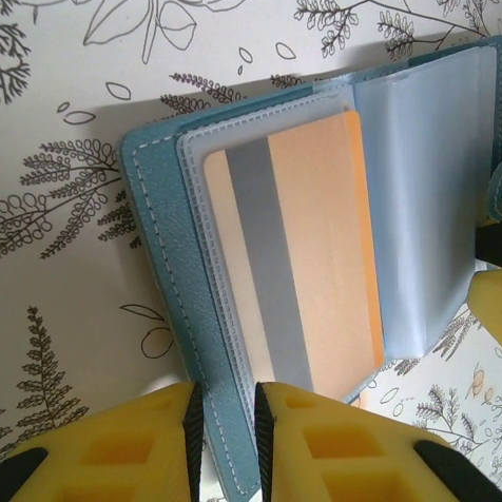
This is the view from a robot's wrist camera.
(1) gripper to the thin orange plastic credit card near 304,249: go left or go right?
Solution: right
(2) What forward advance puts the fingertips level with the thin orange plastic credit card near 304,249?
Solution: approximately 2.7 centimetres
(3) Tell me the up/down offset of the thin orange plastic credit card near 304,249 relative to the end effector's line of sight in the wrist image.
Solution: up by 2.5 centimetres
